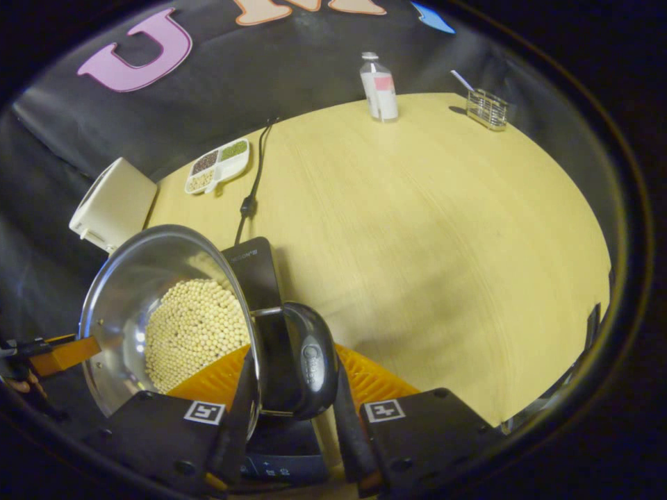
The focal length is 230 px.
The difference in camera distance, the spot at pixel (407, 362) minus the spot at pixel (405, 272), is -50 mm.
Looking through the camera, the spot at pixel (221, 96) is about 368 mm away.
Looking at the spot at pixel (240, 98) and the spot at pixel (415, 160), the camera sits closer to the spot at pixel (415, 160).
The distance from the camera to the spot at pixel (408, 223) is 278 mm.
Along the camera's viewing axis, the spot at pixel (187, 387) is 69 mm out.
